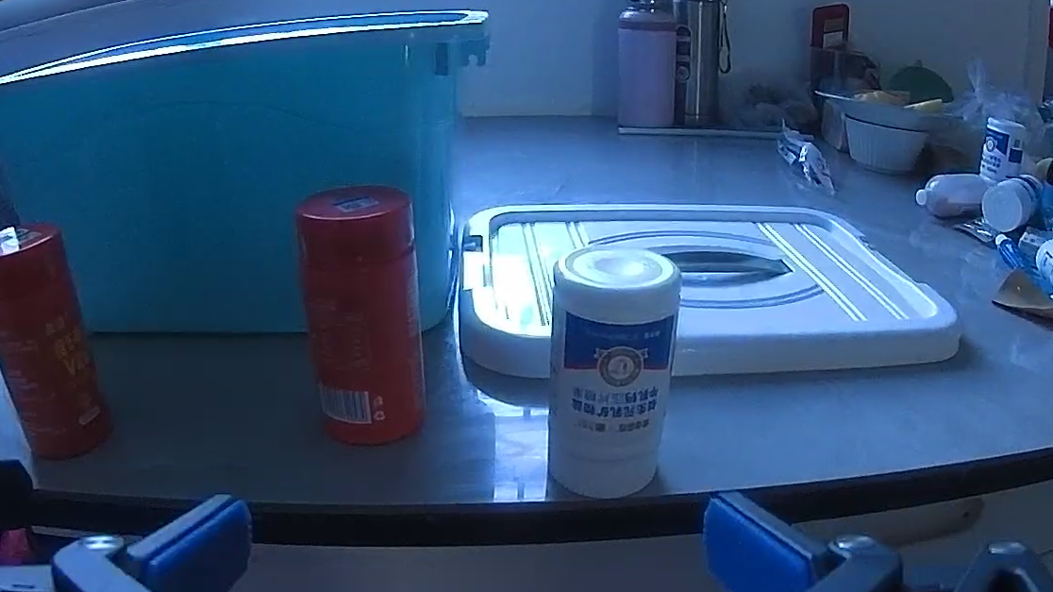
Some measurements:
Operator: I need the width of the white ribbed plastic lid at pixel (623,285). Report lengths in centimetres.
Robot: 4.6
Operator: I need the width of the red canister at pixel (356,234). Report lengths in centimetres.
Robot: 4.8
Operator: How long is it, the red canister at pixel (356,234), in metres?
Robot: 0.114
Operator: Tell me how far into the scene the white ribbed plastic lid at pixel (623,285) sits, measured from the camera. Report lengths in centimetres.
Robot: 24.0
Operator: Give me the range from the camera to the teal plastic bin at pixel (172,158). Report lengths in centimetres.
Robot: 34.7
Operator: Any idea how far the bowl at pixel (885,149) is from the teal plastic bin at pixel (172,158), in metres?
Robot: 0.796
